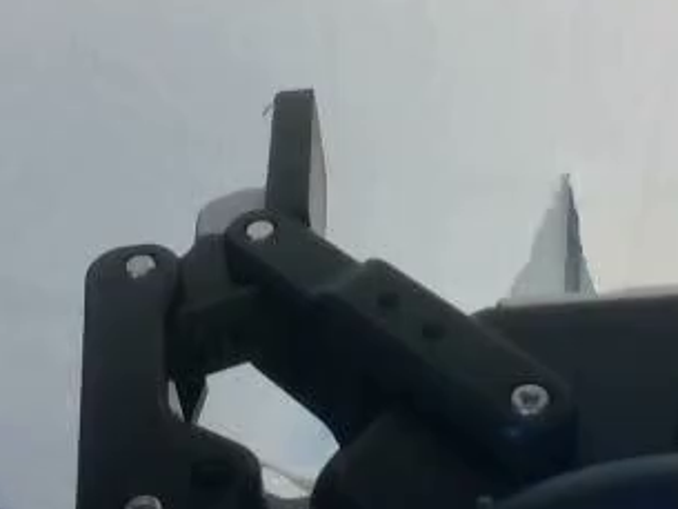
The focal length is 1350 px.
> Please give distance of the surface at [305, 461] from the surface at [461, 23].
35.4 cm.
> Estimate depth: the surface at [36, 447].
87.1 cm.
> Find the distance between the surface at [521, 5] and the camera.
62.3 cm.
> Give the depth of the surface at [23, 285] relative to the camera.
76.4 cm.
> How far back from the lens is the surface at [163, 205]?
71.9 cm.
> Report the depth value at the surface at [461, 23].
63.1 cm.
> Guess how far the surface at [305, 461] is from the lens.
87.7 cm.
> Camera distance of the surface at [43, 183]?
70.9 cm.
